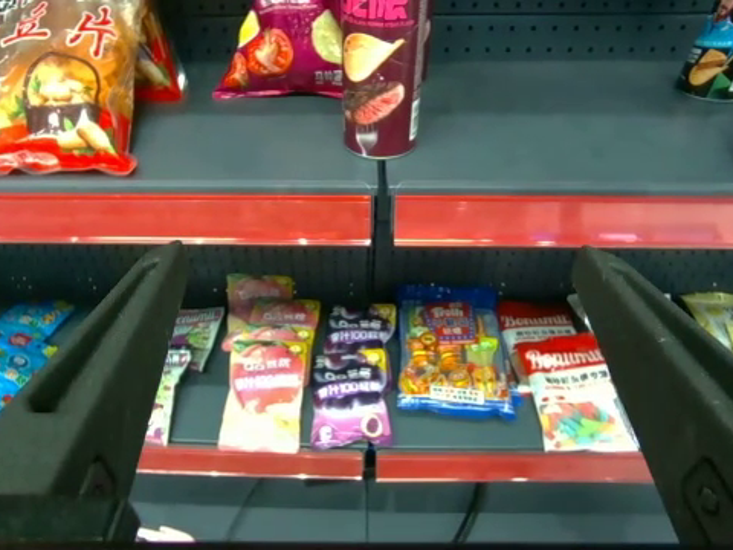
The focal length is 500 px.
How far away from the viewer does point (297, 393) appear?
71.0 cm

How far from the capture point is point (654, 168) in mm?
424

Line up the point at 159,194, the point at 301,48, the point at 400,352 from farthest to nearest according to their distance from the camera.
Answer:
the point at 400,352
the point at 301,48
the point at 159,194

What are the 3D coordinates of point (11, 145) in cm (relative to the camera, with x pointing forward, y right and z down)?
(40.8, -29.8, -10.9)

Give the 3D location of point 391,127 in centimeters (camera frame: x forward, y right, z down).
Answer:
(42.2, 2.1, -12.3)

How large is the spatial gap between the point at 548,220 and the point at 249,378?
1.602 feet

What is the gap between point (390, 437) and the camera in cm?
68.1

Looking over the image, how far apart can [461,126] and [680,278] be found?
62.3cm

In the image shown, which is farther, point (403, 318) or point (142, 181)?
point (403, 318)

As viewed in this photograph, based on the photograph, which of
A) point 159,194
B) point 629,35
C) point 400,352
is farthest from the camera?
point 400,352

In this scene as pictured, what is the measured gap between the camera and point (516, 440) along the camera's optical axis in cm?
69.2

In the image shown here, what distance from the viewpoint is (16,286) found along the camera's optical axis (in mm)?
903

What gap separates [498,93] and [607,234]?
0.744 feet

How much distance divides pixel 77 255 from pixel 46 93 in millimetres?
525

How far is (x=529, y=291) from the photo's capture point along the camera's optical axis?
2.911ft

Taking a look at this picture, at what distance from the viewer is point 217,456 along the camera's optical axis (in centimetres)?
67.1

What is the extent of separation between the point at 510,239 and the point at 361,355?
1.370ft

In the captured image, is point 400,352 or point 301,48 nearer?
point 301,48

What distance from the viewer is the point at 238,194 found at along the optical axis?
1.302 ft

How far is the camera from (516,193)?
0.39m

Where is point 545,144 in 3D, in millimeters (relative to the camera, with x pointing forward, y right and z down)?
(458, 162, -118)

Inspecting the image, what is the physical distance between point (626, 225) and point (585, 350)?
402 millimetres

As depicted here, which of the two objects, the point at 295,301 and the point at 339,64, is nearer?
the point at 339,64
